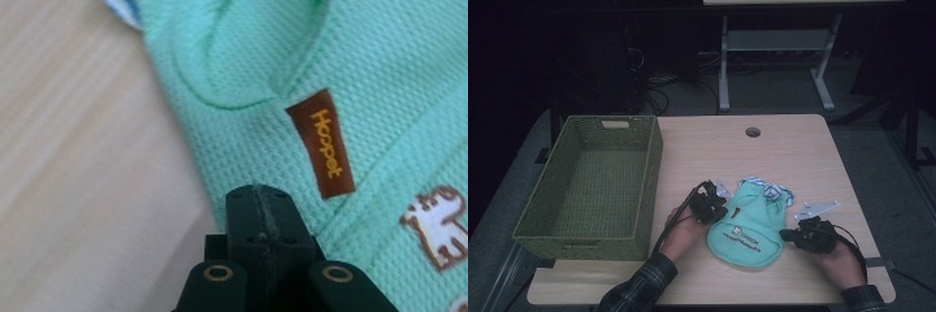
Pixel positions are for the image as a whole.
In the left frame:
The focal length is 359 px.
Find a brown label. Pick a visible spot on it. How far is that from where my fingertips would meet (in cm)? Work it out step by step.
Where the fingertips would meet: at (254, 217), depth: about 11.4 cm
Brown label: at (320, 144), depth: about 10.0 cm
Ahead = object depth - fingertip depth = 10.0 - 11.4 = -1.4 cm
Right of the fingertips: about 1.7 cm
Down from the fingertips: about -2.1 cm
Straight-line distance = sqrt(ahead^2 + right^2 + down^2) = sqrt((-1.4)^2 + 1.7^2 + (-2.1)^2) = 3.0 cm
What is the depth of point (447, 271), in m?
0.09
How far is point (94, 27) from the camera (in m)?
0.15
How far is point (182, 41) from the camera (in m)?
0.12
